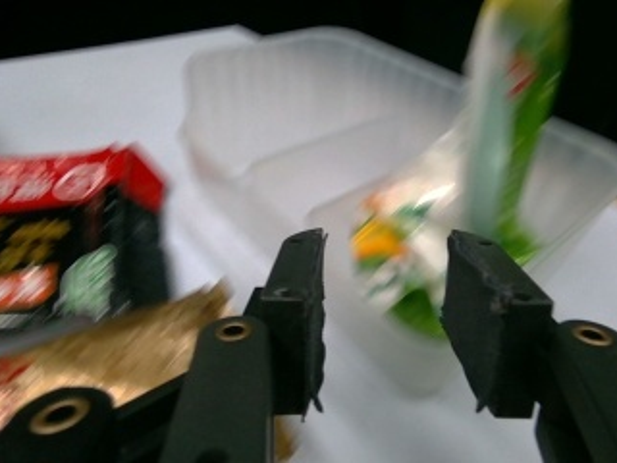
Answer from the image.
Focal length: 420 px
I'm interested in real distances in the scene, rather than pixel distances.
What's the length of the vector from point 53,382 to point 394,415?
Answer: Roughly 13.9 centimetres.
what depth is point 351,201 at
Answer: Roughly 21.0 centimetres.
What is the distance between the camera and point 53,382?
Answer: Roughly 16.2 centimetres.
Which one is more in the foreground, point 108,112 or point 394,415?
Answer: Point 394,415.
Find the distance between point 334,190 and the camera.
Answer: Roughly 28.2 centimetres.
Report the point-to-point distance between point 6,137 and point 76,240.
Answer: Roughly 19.5 centimetres.
Measure how much further back point 6,137 is relative to point 76,240.
Answer: Roughly 13.0 centimetres.
